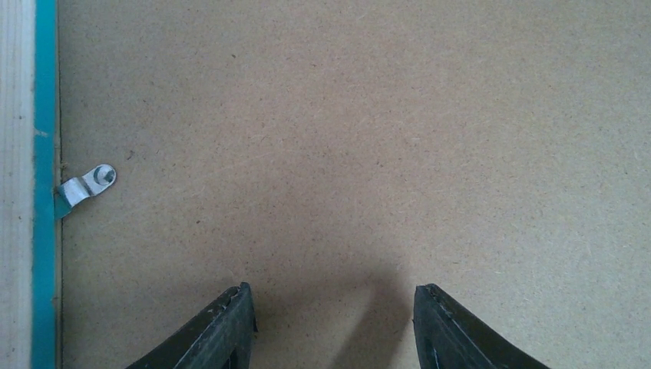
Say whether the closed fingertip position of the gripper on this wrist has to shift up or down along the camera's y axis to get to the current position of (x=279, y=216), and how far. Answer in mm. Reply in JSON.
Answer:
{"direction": "up", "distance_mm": 23}

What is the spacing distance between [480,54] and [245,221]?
0.112 m

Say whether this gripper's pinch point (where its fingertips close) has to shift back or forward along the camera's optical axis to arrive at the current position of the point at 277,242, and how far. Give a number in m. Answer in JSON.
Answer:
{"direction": "forward", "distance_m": 0.019}

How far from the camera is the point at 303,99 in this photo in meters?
0.123

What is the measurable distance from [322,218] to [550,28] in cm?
12.5

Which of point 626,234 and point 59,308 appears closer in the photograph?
point 59,308

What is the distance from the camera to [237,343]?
3.20 inches

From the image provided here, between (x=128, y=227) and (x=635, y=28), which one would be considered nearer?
(x=128, y=227)

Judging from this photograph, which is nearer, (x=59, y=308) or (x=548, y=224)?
(x=59, y=308)

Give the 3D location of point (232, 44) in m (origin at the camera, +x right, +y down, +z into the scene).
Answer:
(-0.036, -0.052, 0.124)

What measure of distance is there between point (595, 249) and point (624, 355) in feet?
0.123

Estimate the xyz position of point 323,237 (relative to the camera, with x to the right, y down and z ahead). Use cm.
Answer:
(-0.1, 1.9, 11.6)

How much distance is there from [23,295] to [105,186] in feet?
0.121

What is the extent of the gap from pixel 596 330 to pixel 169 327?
14.9cm

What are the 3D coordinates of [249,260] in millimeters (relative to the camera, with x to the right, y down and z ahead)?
(-26, 26, 112)

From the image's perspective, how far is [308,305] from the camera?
112 millimetres

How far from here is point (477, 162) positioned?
0.125m

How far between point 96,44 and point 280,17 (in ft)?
0.223

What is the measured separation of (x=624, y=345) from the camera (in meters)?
0.119

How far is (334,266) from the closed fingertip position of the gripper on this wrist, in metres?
0.020

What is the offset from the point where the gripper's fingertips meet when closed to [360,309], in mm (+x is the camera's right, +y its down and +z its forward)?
(10, 8, 18)

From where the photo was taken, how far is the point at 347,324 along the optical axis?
0.112 metres

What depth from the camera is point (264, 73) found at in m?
0.123

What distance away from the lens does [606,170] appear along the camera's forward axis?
0.129 m

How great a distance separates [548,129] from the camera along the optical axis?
0.427ft
